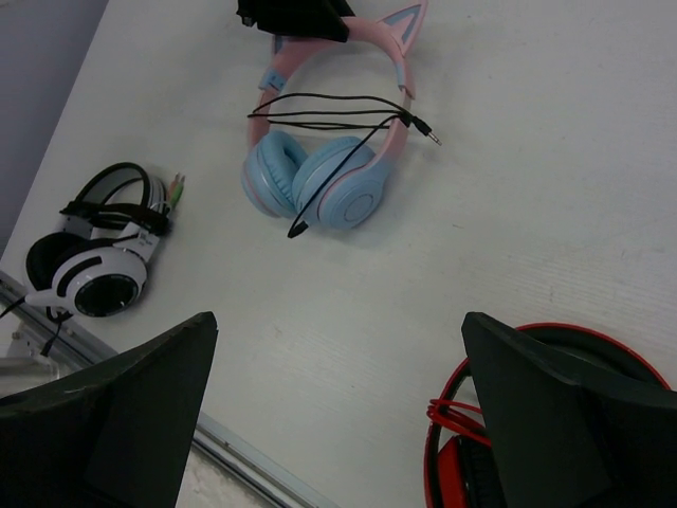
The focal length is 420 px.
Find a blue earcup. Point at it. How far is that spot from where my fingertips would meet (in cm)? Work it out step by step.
Where the fingertips would meet: at (338, 322), depth ≈ 14.9 cm
Blue earcup: at (271, 166), depth ≈ 35.2 cm
Ahead = object depth - fingertip depth = 35.2 - 14.9 = 20.3 cm
Right of the fingertips ≈ -5.9 cm
Down from the fingertips ≈ -10.0 cm
Total distance = √(ahead² + right² + down²) = √(20.3² + (-5.9)² + (-10.0)²) = 23.4 cm
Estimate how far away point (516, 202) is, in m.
0.353
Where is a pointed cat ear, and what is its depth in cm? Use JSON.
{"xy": [405, 21], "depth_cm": 36.9}
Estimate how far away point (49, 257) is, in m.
0.482
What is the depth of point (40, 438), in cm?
6.3
